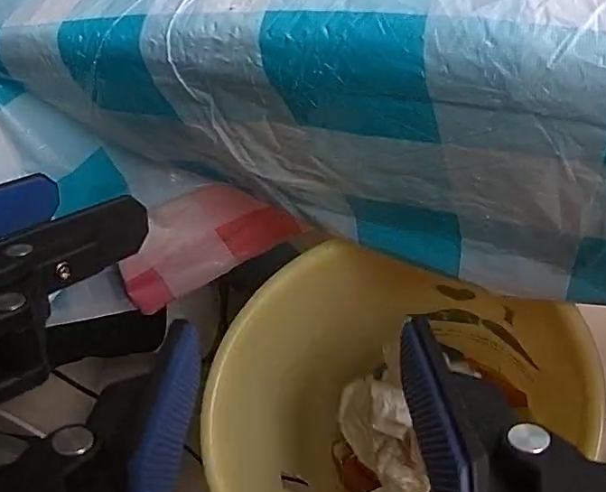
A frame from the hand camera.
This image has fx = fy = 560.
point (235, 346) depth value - 31.6 cm.
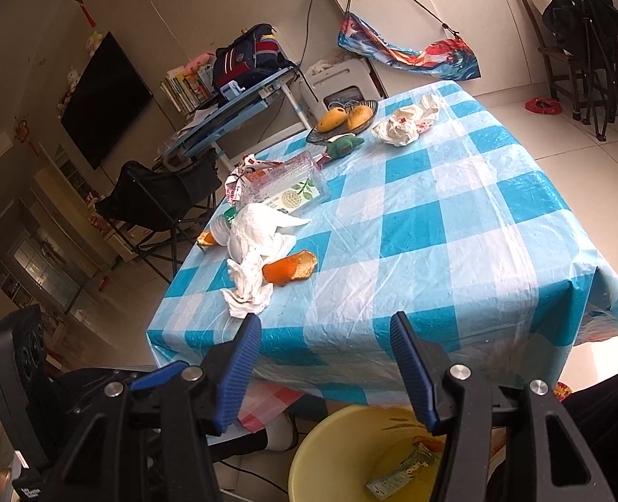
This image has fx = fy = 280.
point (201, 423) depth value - 6.2 cm.
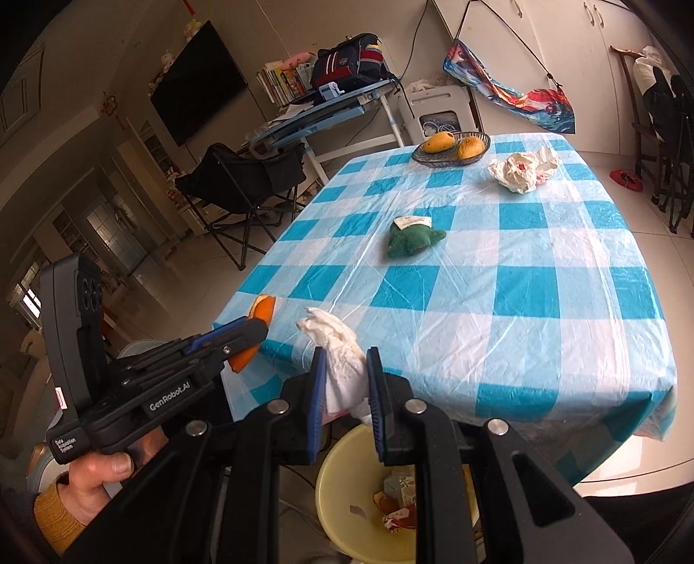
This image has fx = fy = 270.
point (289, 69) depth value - 116.4 cm.
